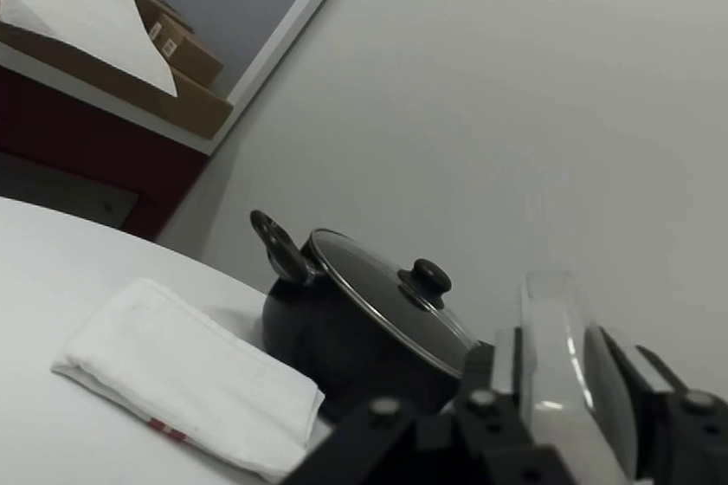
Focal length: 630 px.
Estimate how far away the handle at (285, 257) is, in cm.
54.6
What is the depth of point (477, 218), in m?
1.010
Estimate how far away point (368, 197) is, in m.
1.115
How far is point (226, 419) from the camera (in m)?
0.434
